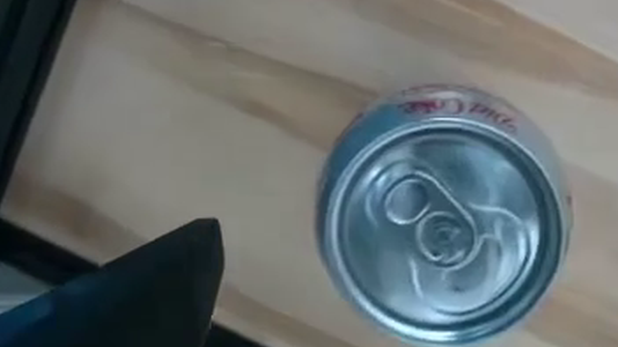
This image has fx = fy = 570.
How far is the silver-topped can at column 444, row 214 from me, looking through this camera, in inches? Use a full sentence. The distance from the camera to the silver-topped can at column 444, row 214 is 5.0 inches.
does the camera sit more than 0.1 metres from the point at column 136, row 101 yes
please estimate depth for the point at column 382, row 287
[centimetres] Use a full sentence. The point at column 382, row 287 appears at a camera distance of 13.4 centimetres.
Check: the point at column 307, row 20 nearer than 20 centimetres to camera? no
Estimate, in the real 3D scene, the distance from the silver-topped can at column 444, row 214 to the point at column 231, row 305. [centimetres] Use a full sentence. The point at column 231, row 305 lies at a distance from the silver-topped can at column 444, row 214 of about 18.4 centimetres.
